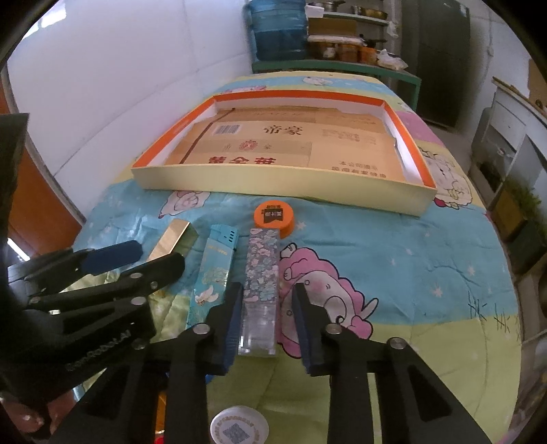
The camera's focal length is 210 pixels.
**Question:** what depth is the spot at (287,60) at
Round it.
**Answer:** Depth: 0.72 m.

**Question:** what depth is the spot at (202,260) at
Round it.
**Answer:** Depth: 0.14 m.

**Question:** what depth is the spot at (390,83) at
Round it.
**Answer:** Depth: 1.44 m.

**Question:** what depth is the spot at (408,171) at
Round it.
**Answer:** Depth: 0.18 m.

